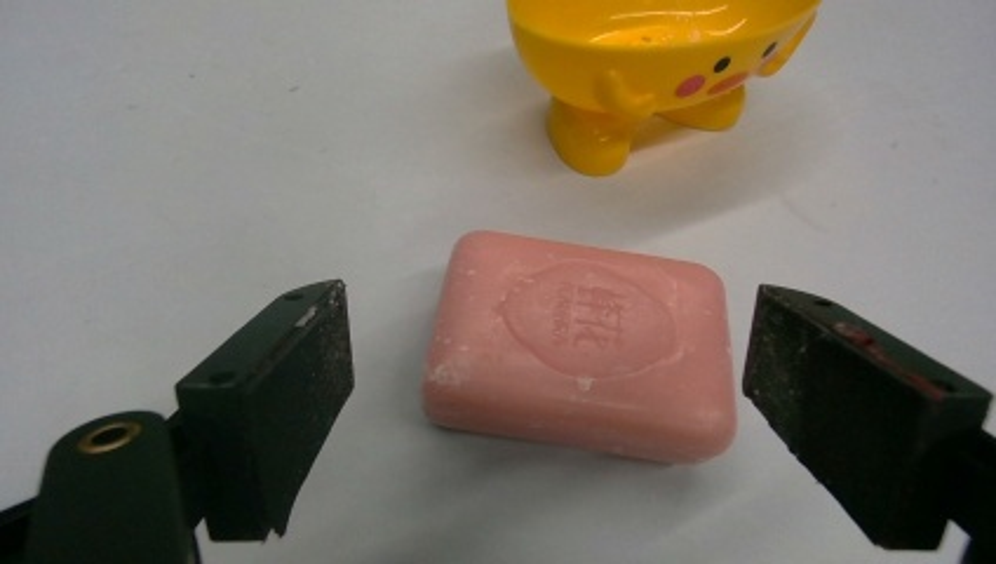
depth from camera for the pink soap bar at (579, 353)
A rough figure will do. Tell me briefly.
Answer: It's roughly 12cm from the lens.
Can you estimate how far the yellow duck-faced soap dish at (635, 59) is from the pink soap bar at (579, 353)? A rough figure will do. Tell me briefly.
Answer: 9cm or so.
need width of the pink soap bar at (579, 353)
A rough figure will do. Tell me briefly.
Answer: About 5cm across.
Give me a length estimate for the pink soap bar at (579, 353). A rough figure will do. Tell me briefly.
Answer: It's about 7cm long.
